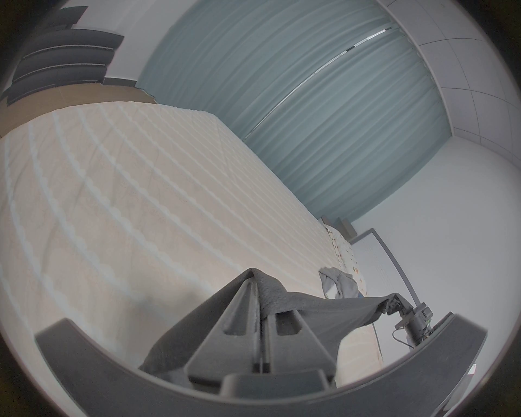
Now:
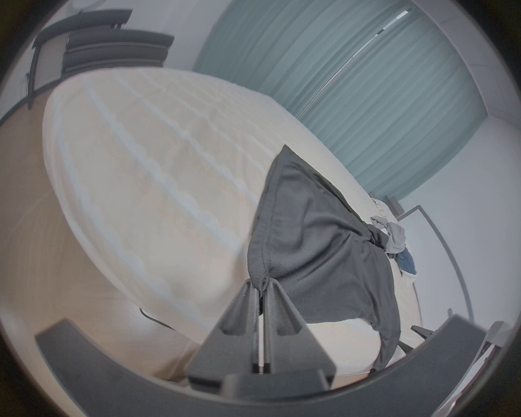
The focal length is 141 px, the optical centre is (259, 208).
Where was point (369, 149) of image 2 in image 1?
[324, 173]
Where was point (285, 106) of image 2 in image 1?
[234, 124]
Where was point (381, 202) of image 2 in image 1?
[333, 230]
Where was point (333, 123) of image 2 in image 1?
[285, 145]
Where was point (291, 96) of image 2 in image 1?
[242, 113]
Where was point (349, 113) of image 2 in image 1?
[304, 136]
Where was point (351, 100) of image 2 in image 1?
[308, 121]
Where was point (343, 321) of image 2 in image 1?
out of view
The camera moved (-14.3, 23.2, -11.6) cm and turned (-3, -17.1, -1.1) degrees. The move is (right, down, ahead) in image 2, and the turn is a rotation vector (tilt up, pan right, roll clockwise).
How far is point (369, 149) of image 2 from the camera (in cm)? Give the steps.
In image 1: (324, 173)
Lens distortion: too large to triangulate
Estimated depth ≈ 124.2 cm
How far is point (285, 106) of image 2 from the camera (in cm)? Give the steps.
In image 1: (234, 124)
Lens distortion: too large to triangulate
Estimated depth ≈ 132.6 cm
